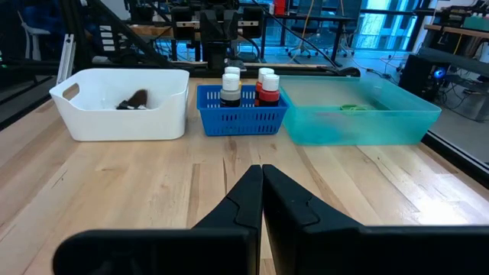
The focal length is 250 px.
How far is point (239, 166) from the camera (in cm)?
35.9
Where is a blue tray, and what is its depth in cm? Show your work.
Location: (247, 119)
Endpoints: (199, 110), (286, 110)
Size in the image = 286 − 199 = 87 px
Actual size ≈ 13.9 cm
Depth = focal length × actual size / size in the image = 250 × 13.9 / 87 = 39.9 cm
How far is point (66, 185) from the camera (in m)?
0.31
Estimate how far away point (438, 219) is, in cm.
28.6
